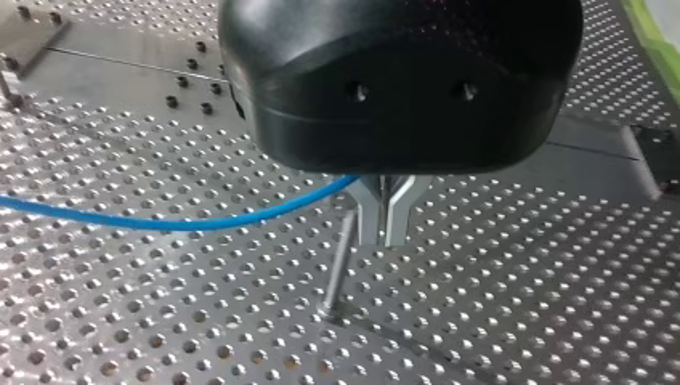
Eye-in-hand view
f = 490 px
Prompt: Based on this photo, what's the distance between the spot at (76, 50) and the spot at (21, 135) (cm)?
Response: 12.0 cm

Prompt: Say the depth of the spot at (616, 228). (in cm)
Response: 41.5 cm

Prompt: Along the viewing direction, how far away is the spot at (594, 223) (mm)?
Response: 412 mm

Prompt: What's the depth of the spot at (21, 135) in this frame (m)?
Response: 0.378 m

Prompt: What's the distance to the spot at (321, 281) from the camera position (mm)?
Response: 331 mm

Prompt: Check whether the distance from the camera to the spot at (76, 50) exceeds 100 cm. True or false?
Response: false

